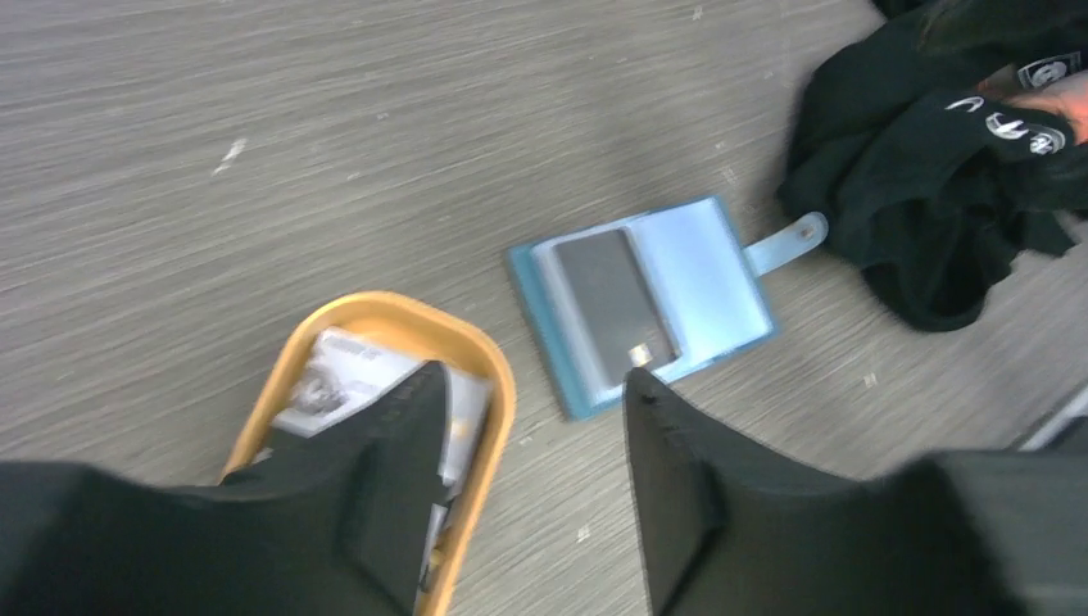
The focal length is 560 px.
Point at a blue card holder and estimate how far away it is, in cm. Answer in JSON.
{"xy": [640, 289], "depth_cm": 32.9}
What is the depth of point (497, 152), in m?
0.335
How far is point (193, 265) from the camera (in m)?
0.267
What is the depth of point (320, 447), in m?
0.089
